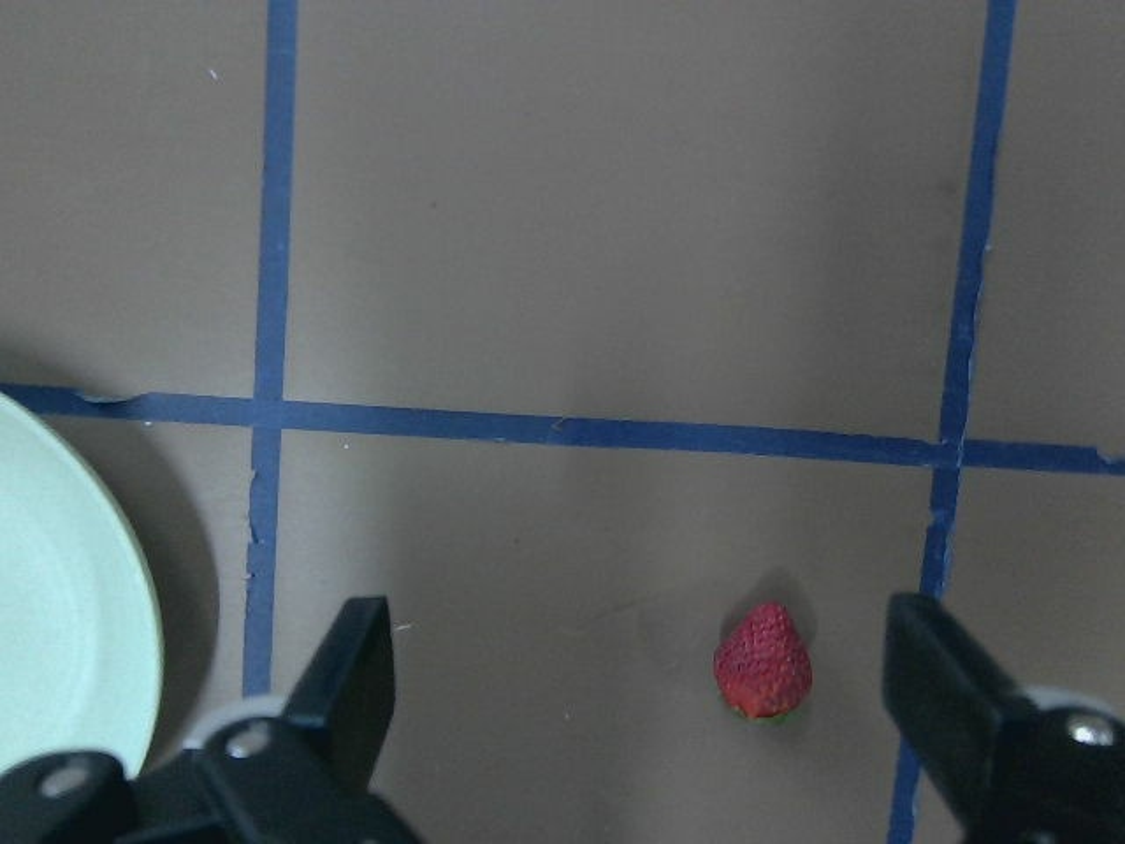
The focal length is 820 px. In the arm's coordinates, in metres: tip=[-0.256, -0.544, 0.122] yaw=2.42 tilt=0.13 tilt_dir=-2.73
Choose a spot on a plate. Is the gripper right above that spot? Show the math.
Plate: at (79, 614)
Where the gripper would land: (599, 496)
Gap right in the picture ≈ -0.177 m
Gap up in the picture ≈ -0.035 m
Picture right, in the arm's axes = (cos(yaw), sin(yaw)) = (cos(2.42), sin(2.42)) = (-0.751, 0.661)
Picture up, in the arm's axes = (-sin(yaw), cos(yaw)) = (-0.661, -0.751)
Move = gap right × picture right + gap up × picture up = -0.177 × (-0.751, 0.661) + (-0.035) × (-0.661, -0.751) = (0.156, -0.091) m
New position = tip + move = (-0.256, -0.544) + (0.156, -0.091) = (-0.100, -0.635) m
Length of the move = √(0.156² + (-0.091)²) = 0.181 m
Lined up (within 0.02 m)? 0.181 ≥ 0.02, so no
